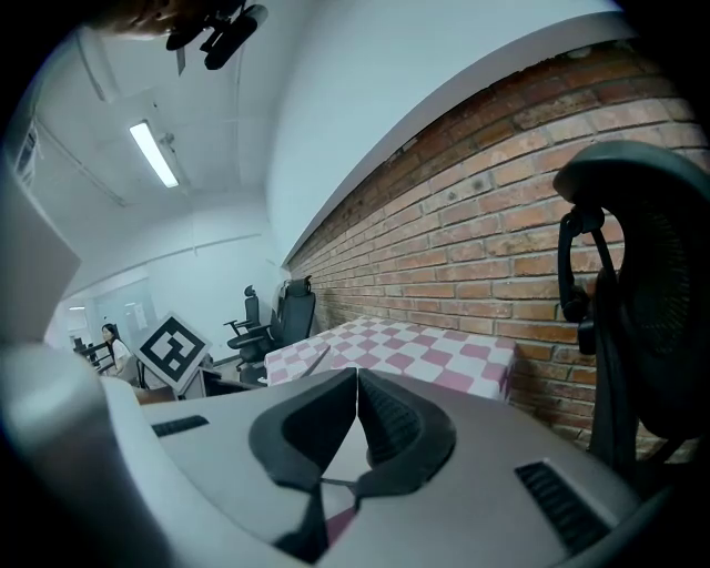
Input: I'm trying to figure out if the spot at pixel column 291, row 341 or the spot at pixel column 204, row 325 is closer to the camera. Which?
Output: The spot at pixel column 291, row 341.
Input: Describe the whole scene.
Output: A wide fisheye view looks past dark gripper fingers into a white-walled office with a brick wall on the right. A table with a pink and white checkered cloth stands against the bricks, with black office chairs nearby. On the left, a tilted black and white square marker is visible, and a person with dark hair is in the background.
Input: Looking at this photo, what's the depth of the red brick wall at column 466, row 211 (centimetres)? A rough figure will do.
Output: ~41 cm.
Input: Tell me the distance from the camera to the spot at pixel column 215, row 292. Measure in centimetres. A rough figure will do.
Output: ~238 cm.
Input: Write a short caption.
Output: A gripper's view of an office with a brick wall and a pink checkered tablecloth.
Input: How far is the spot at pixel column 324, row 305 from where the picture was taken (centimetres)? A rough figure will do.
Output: ~170 cm.
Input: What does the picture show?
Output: It shows a room seen from a gripper-mounted camera, with a checkered table, black office chairs, a brick wall and a black and white marker.
